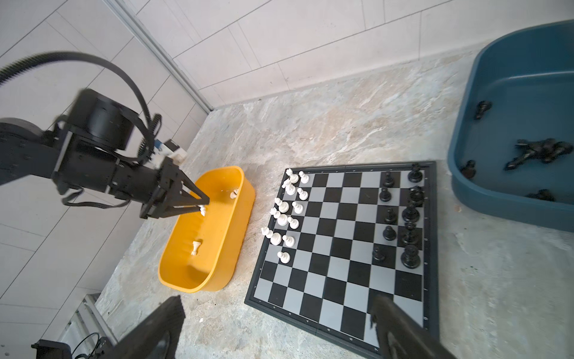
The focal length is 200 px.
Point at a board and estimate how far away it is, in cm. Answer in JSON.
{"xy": [317, 292], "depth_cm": 28.2}
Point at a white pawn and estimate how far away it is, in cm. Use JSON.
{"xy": [284, 256], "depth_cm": 31.8}
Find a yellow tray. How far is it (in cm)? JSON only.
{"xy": [190, 273], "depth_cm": 44.7}
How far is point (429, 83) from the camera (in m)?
0.380
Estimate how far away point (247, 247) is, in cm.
40.9
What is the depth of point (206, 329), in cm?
36.5
